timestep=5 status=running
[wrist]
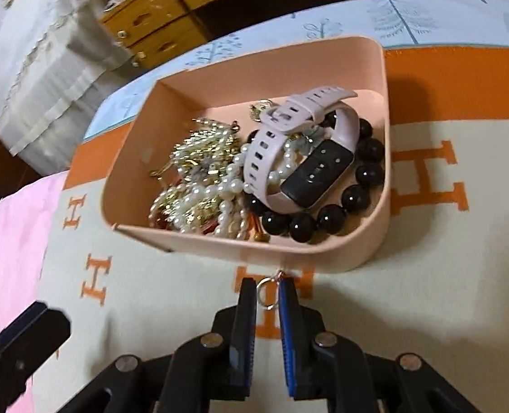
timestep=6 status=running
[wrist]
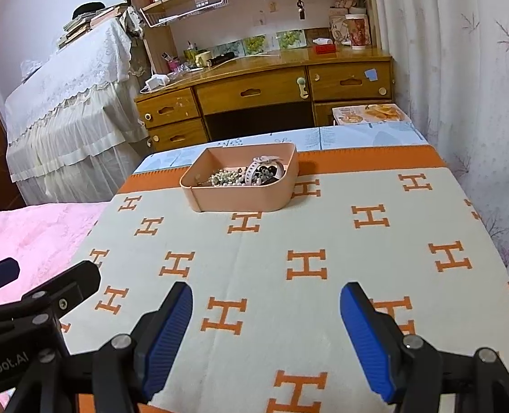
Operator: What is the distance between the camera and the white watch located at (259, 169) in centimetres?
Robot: Approx. 41.1 cm.
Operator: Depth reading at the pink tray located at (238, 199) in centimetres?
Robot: Approx. 40.1 cm.
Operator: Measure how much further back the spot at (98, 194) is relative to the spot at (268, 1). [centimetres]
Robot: Approx. 30.4 cm.
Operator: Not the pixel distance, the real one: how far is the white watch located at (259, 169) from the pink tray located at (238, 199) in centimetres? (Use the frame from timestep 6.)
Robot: Approx. 5.4 cm.
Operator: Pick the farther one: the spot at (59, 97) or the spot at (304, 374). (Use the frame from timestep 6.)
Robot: The spot at (59, 97).
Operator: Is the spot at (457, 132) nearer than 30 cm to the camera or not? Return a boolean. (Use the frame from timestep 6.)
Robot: False
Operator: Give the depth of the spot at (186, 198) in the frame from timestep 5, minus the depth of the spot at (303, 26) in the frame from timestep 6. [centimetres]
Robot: -113.8 cm.
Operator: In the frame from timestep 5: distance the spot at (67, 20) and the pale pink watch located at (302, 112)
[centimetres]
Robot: Approx. 125.4 cm.
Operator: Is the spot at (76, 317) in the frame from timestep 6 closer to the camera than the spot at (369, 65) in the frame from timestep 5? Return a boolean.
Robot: False
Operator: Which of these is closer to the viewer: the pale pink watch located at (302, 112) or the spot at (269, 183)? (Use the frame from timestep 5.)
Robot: The pale pink watch located at (302, 112).
